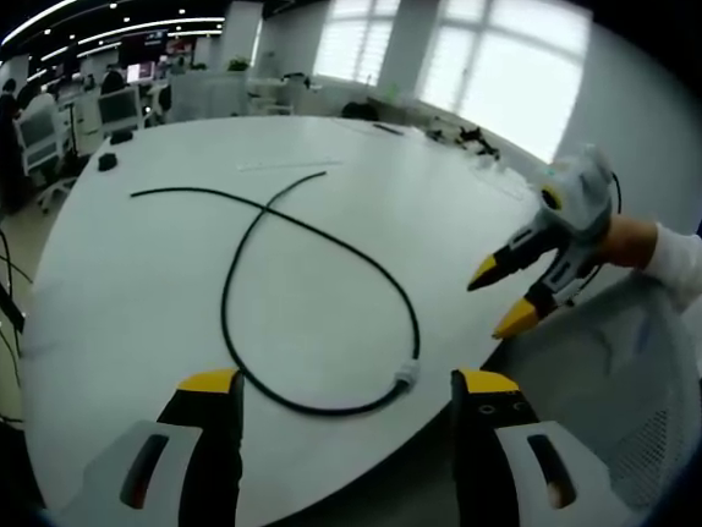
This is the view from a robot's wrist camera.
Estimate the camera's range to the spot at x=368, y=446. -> About 18.9 centimeters
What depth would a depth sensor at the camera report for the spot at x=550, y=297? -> About 19.3 centimeters
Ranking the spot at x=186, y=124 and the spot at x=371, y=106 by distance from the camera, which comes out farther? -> The spot at x=371, y=106
